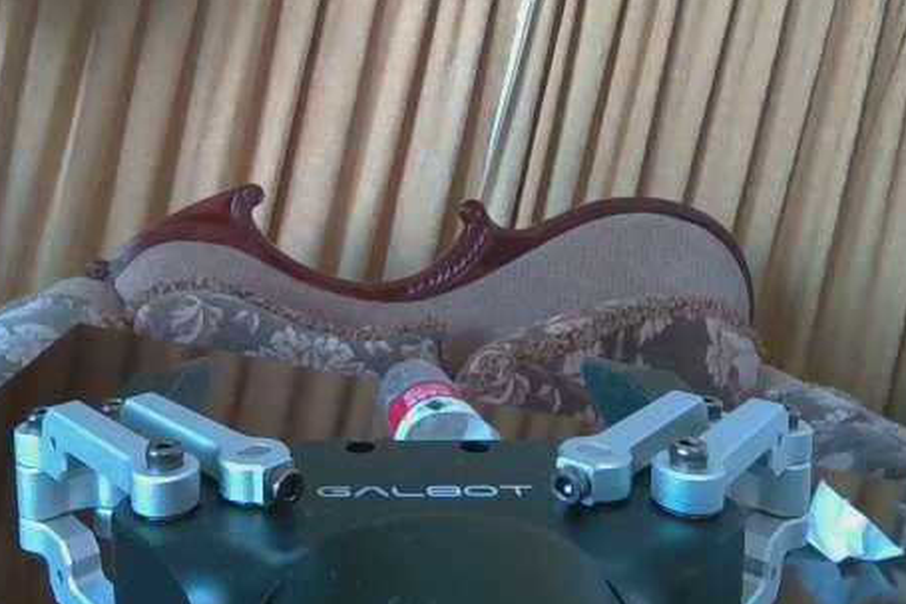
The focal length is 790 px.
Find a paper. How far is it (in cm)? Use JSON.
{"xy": [841, 531], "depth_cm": 59.0}
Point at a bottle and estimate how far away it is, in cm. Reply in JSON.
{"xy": [425, 409], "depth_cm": 56.6}
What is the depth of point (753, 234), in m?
2.663
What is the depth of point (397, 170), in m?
2.539
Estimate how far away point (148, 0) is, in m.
2.414
